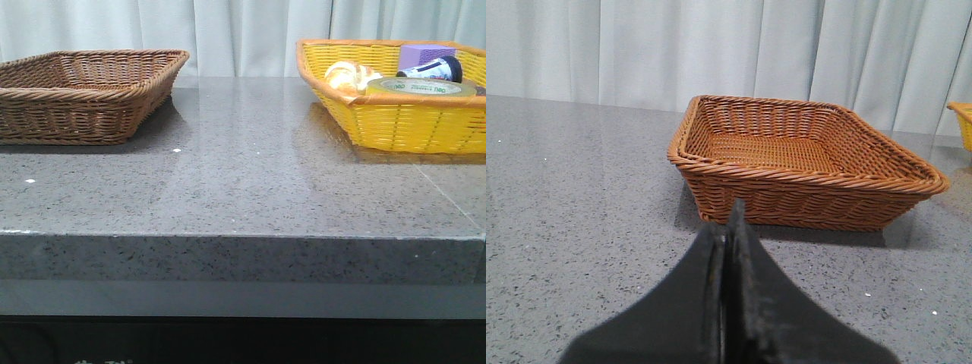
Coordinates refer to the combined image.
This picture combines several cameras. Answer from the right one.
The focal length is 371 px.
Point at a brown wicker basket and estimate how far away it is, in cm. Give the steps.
Pixel: (805, 194)
Edges: (667, 156), (940, 172)
Size in the image = √((940 − 667)² + (172 − 156)²) = 273 px
True size ≈ 24.2 cm
Distance = focal length × true size ÷ size in the image = 371 × 24.2 ÷ 273 = 32.9 cm
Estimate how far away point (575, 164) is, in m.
0.46
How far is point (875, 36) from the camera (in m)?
0.73
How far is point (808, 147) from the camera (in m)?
0.57
